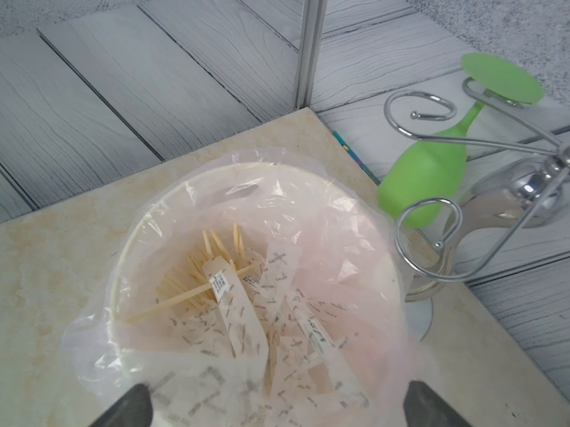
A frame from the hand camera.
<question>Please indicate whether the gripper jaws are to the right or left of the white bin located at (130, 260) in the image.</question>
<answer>right</answer>
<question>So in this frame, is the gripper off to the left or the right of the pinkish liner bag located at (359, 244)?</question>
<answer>left</answer>
